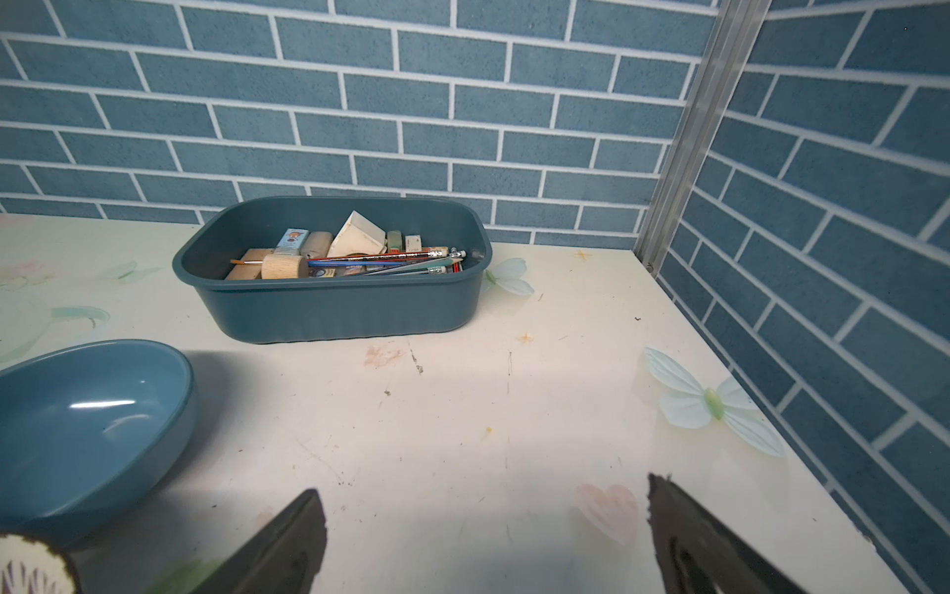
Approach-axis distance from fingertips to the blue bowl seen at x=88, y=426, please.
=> Roughly 8.6 cm.
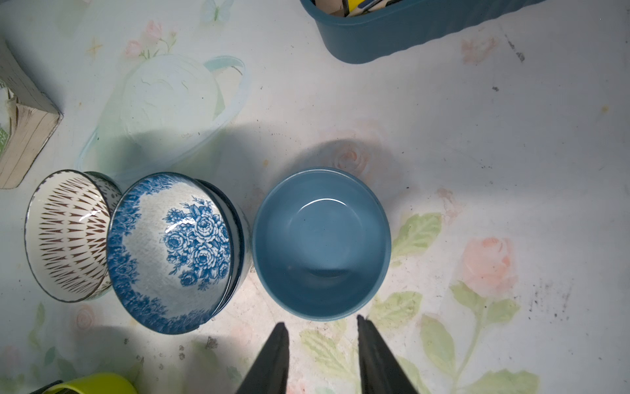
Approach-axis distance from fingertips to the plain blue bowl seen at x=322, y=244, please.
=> Roughly 11.3 cm.
